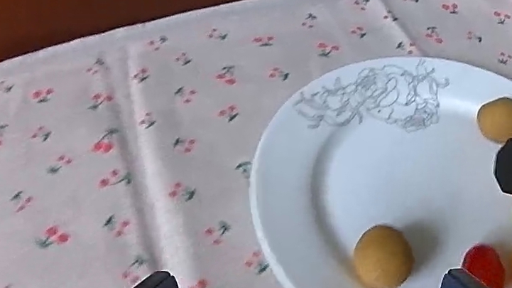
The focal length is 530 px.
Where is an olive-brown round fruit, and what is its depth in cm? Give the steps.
Position in the image: (383, 255)
Endpoints: (367, 230), (396, 287)
Size in pixels = √((396 - 367)² + (287 - 230)²) = 64 px
True size ≈ 2.8 cm
Distance = focal length × true size / size in pixels = 530 × 2.8 / 64 = 23.2 cm
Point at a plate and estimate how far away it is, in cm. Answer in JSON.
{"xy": [375, 143], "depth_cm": 29.6}
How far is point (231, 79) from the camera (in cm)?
32.8
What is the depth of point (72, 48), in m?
0.336
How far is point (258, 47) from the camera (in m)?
0.349
